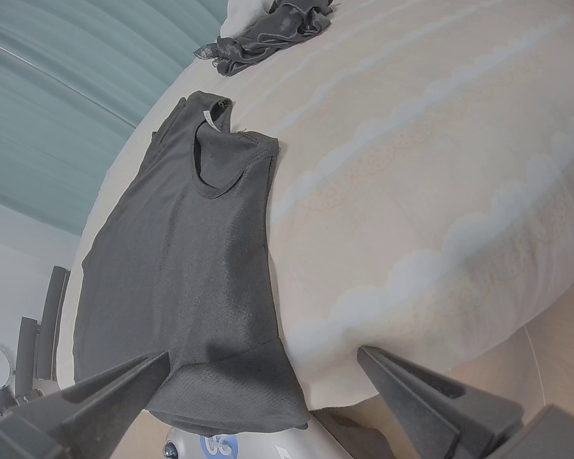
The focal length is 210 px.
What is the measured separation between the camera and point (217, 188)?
18.6 centimetres

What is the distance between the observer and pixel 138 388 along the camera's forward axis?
0.05 m

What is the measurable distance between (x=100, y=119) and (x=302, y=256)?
194.9 centimetres

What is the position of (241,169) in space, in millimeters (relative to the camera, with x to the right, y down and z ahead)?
(-38, -52, 172)

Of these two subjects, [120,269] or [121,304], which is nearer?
[121,304]

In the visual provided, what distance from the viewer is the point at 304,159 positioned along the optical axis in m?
0.14

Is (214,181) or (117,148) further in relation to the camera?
(117,148)

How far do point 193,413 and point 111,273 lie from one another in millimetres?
314

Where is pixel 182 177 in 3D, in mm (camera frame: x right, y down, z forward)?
(-130, -68, 240)

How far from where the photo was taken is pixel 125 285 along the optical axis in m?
0.23

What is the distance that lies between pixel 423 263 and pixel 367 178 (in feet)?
0.17

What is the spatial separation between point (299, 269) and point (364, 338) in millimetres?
48

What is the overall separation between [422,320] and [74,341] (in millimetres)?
651

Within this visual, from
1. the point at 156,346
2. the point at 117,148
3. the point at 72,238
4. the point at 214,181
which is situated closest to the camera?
the point at 156,346

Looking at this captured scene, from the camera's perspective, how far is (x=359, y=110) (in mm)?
132

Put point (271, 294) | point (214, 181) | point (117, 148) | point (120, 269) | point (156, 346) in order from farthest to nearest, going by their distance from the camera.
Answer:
point (117, 148), point (120, 269), point (214, 181), point (156, 346), point (271, 294)

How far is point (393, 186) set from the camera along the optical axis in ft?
0.33

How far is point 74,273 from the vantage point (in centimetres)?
59.3

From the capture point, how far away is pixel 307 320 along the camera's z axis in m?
0.10

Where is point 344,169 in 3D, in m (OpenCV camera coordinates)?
(0.034, -0.035, 0.119)

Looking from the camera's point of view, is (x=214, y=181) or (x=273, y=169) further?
(x=214, y=181)

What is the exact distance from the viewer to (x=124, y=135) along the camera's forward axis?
1.30 m

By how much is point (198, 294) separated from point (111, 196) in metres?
0.70
